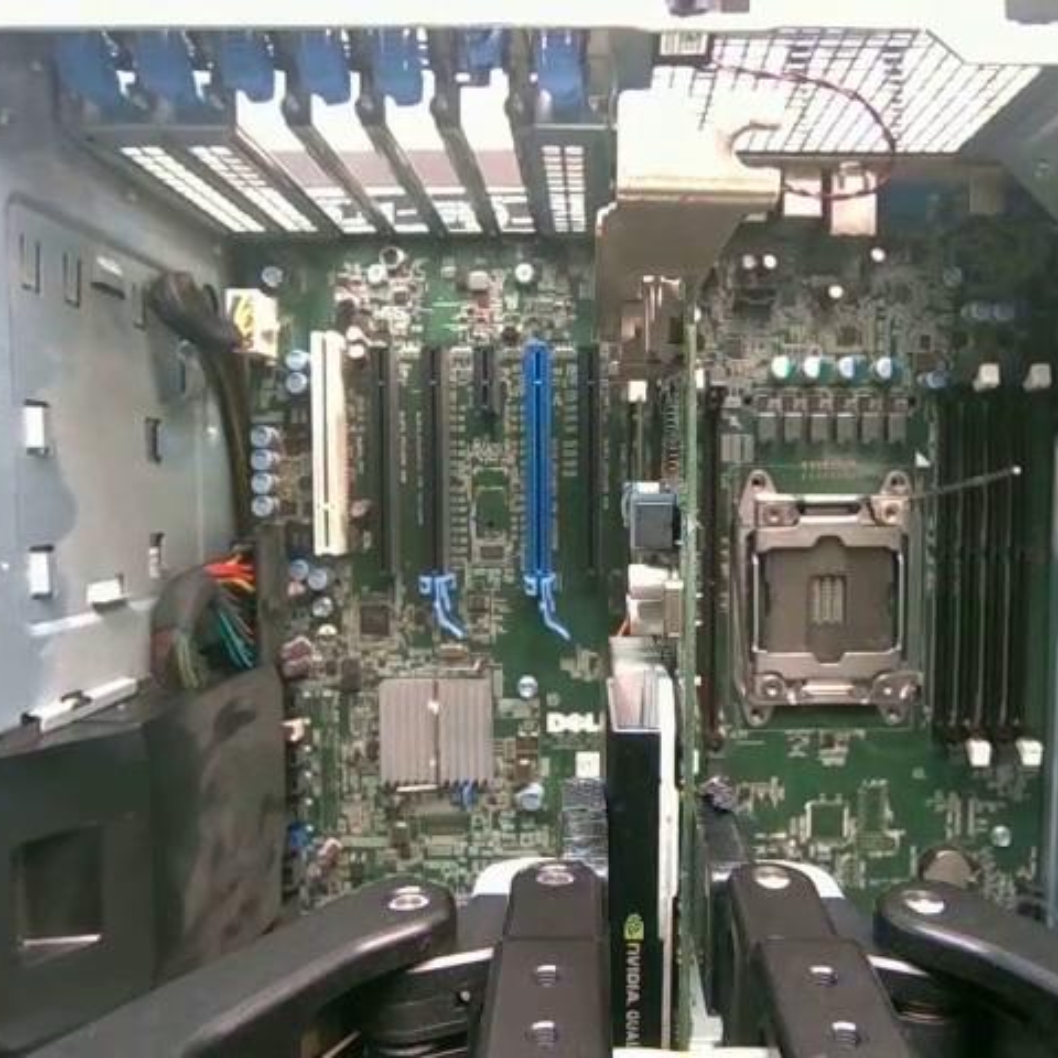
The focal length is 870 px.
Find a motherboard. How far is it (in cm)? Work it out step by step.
Position in the image: (483, 497)
Opposite edges: (291, 557), (1045, 546)
Size in the image = √((1045 − 291)² + (557 − 546)²) = 754 px
Real size ≈ 30.3 cm
Distance = focal length × real size / size in the image = 870 × 30.3 / 754 = 35.0 cm
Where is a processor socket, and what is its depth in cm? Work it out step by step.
Position in the image: (816, 560)
Opposite edges: (826, 497), (826, 706)
Size in the image = 706 − 497 = 209 px
Real size ≈ 8.4 cm
Distance = focal length × real size / size in the image = 870 × 8.4 / 209 = 35.0 cm
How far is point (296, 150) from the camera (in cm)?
25.5
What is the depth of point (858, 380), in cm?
34.5
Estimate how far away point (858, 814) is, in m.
0.356
